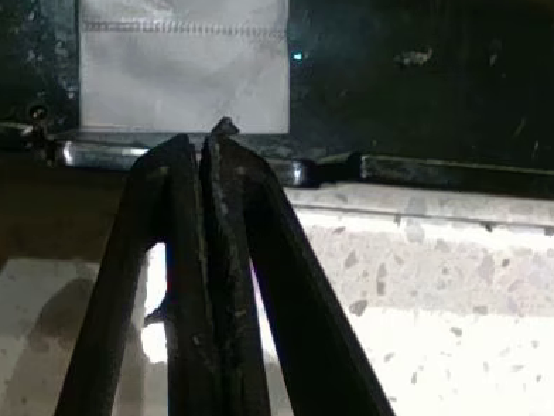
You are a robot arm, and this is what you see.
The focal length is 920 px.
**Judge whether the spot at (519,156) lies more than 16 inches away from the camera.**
No

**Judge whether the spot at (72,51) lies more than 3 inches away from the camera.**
Yes

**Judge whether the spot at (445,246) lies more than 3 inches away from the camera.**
Yes

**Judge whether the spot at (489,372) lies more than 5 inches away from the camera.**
Yes

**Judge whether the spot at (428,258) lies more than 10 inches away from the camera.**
No

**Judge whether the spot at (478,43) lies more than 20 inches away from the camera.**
No

